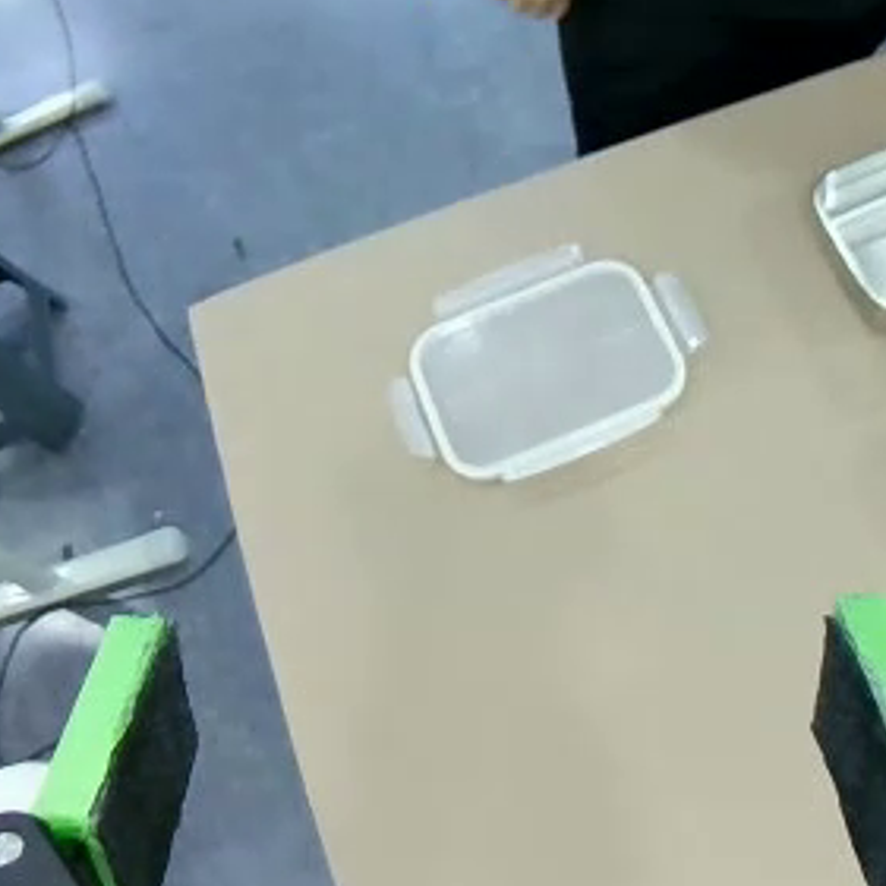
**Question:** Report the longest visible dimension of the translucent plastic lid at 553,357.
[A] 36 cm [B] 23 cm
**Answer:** B

